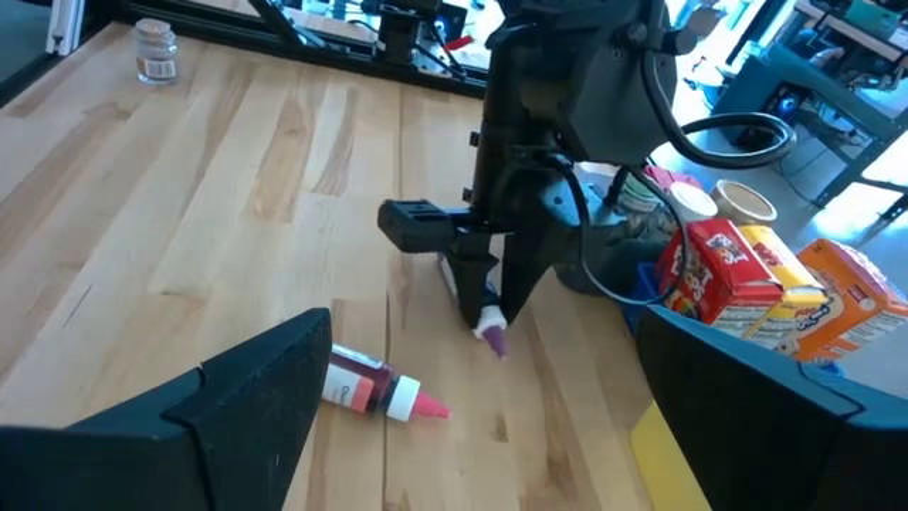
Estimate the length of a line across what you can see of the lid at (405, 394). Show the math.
Real size ≈ 2.7 cm
Edge pixels: (396, 419), (411, 378)
Size in the image = √((411 - 396)² + (419 - 378)²) = 44 px
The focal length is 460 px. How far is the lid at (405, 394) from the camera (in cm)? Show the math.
Depth = focal length · real size / size in the image = 460 · 2.7 / 44 = 28.2 cm
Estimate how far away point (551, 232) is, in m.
0.29
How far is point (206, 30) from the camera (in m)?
0.60
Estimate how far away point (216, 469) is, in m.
0.06
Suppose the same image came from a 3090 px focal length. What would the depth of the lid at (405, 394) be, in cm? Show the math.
Depth = focal length · real size / size in the image = 3090 · 2.7 / 44 = 189.6 cm
